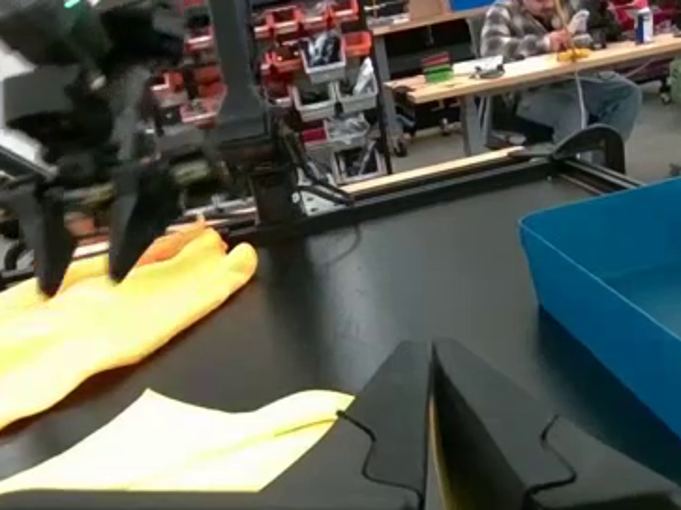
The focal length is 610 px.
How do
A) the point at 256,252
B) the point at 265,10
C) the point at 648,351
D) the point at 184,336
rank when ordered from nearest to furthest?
the point at 648,351
the point at 184,336
the point at 256,252
the point at 265,10

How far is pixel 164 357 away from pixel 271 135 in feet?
0.946

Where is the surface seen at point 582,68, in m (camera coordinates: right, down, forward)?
(0.879, -0.677, 2.168)

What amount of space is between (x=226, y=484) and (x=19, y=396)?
0.790ft

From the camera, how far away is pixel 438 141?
3610 mm

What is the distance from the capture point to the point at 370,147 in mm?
2374

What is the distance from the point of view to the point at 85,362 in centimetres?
51.2

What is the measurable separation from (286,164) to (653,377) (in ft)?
1.649

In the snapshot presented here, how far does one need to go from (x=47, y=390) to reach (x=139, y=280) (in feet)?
0.576

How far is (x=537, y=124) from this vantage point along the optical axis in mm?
2831

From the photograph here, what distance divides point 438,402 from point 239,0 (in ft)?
2.262

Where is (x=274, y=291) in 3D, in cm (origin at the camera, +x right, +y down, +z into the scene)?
(-6.4, 3.6, 60.3)

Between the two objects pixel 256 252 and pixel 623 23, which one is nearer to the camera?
pixel 256 252

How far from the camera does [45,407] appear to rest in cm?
47.0

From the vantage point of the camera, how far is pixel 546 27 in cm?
254.6

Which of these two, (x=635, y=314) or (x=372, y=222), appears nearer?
(x=635, y=314)

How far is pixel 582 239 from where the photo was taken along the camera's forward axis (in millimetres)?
467

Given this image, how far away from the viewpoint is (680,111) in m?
3.791

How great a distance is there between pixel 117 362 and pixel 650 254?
0.442 metres

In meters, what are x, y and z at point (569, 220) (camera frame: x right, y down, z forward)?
(0.177, -0.027, 0.462)

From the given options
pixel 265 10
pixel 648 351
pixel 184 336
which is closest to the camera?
pixel 648 351

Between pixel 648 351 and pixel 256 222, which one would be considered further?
pixel 256 222

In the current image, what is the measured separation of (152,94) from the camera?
0.523 meters
